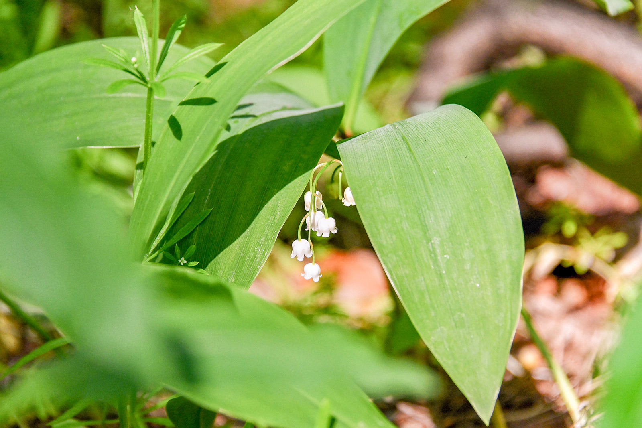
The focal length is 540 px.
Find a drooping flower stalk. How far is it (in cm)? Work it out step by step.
Pixel: (316, 219)
Edges: (304, 277), (332, 159)
Size in the image = √((332 − 304)² + (277 − 159)²) = 121 px
True size ≈ 4.1 cm
Depth = focal length × true size ÷ size in the image = 540 × 4.1 ÷ 121 = 18.3 cm
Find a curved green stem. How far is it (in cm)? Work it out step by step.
Pixel: (554, 370)
Edges: (522, 306), (578, 419)
Size in the image = √((578 − 522)² + (419 − 306)²) = 126 px
True size ≈ 5.4 cm
Depth = focal length × true size ÷ size in the image = 540 × 5.4 ÷ 126 = 23.1 cm
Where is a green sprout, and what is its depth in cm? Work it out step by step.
Pixel: (152, 65)
Edges: (143, 169), (159, 0)
Size in the image = √((159 − 143)² + (169 − 0)²) = 170 px
True size ≈ 5.1 cm
Depth = focal length × true size ÷ size in the image = 540 × 5.1 ÷ 170 = 16.2 cm
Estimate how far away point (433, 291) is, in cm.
13.8
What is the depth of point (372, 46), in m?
0.24
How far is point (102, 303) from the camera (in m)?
0.08
